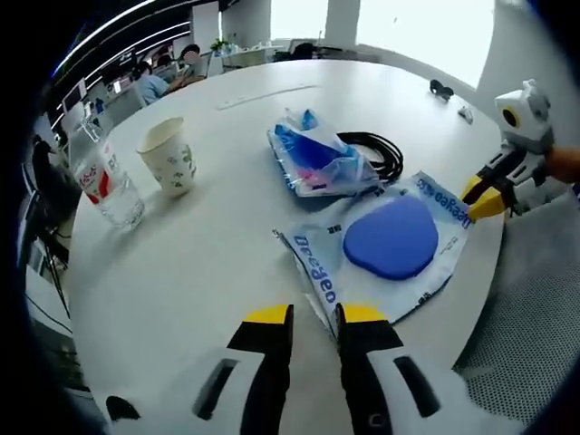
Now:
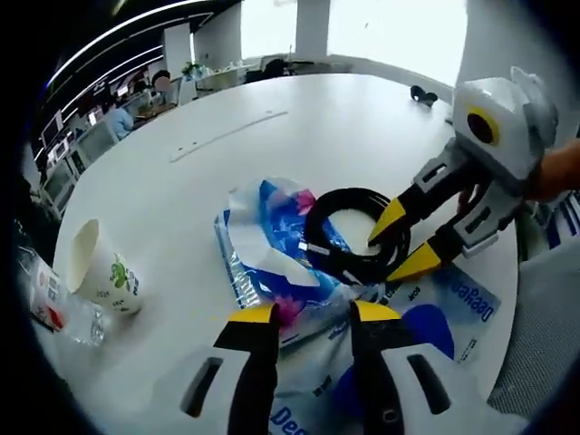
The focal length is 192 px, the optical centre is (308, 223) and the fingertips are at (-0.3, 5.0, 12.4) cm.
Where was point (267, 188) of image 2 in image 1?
[309, 115]
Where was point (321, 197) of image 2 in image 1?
[345, 133]
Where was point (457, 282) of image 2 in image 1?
[438, 193]
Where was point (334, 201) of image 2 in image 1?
[356, 138]
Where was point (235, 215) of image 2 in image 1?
[285, 126]
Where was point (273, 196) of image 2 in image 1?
[312, 121]
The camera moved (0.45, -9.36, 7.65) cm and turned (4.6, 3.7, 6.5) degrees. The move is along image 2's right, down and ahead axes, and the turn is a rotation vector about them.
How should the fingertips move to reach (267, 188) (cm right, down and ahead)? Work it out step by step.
Match in image 1: (309, 115)
Lens distortion: too large to triangulate
Estimated depth: about 16.8 cm
Right of the camera: about -3.7 cm
Down from the camera: about -3.2 cm
Offset = (right, down, depth) - fingertips = (-3.7, -3.2, 16.8) - (-0.3, 5.0, 12.4) = (-3.4, -8.2, 4.4) cm
Between the fingers? no
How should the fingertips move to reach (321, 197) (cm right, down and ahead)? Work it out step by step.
Match in image 1: (345, 133)
Lens distortion: too large to triangulate
Estimated depth: about 20.3 cm
Right of the camera = (x - centre x) * depth / focal length = (321 - 308) * 20.3 / 192 = 1.4 cm
Down from the camera = (y - centre y) * depth / focal length = (197 - 223) * 20.3 / 192 = -2.7 cm
Offset = (right, down, depth) - fingertips = (1.4, -2.7, 20.3) - (-0.3, 5.0, 12.4) = (1.7, -7.7, 7.9) cm
Between the fingers? no
